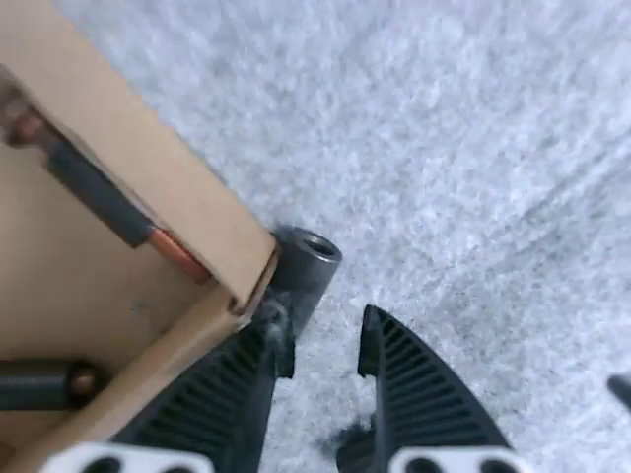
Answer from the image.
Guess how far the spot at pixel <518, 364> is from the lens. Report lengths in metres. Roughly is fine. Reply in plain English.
From the lens, the spot at pixel <518, 364> is about 0.16 m away.
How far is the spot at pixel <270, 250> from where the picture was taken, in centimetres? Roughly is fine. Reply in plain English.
From the lens, the spot at pixel <270, 250> is about 14 cm away.
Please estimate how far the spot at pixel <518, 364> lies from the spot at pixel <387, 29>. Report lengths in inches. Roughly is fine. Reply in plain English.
The 3D distance between the spot at pixel <518, 364> and the spot at pixel <387, 29> comes to 5 in.
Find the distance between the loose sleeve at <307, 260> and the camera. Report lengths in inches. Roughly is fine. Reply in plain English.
Measured from the camera, the loose sleeve at <307, 260> is 5 in away.
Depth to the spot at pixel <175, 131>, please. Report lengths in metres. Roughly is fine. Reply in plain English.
The spot at pixel <175, 131> appears at a camera distance of 0.14 m.
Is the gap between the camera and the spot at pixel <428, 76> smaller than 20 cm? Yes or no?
yes
